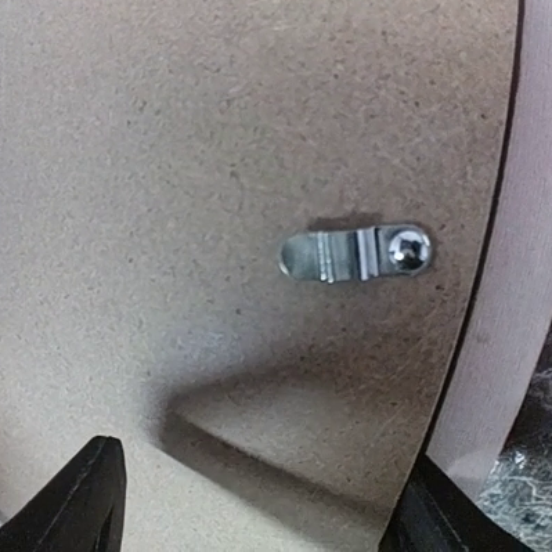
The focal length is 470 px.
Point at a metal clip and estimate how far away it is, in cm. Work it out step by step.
Pixel: (370, 253)
Opposite edges: (279, 261), (432, 248)
Size in pixels = √((432 − 279)² + (261 − 248)²) = 154 px
True size ≈ 3.0 cm
Depth = focal length × true size ÷ size in pixels = 470 × 3.0 ÷ 154 = 9.2 cm
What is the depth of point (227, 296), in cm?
10.1
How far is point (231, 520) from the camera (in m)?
0.109
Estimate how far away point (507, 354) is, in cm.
7.7
